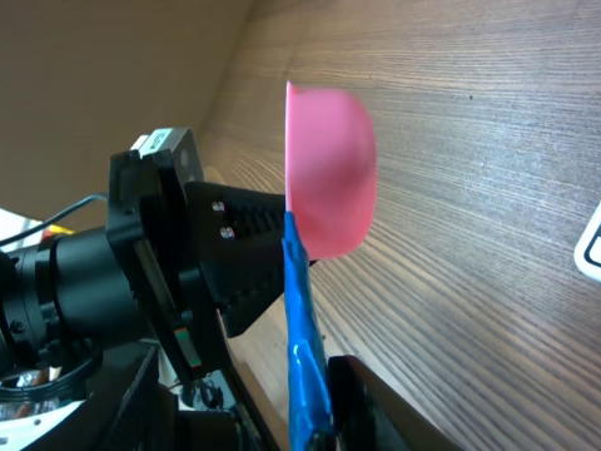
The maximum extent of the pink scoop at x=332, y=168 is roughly 6.6 centimetres.
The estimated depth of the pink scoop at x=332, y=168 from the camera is 14.7 centimetres.
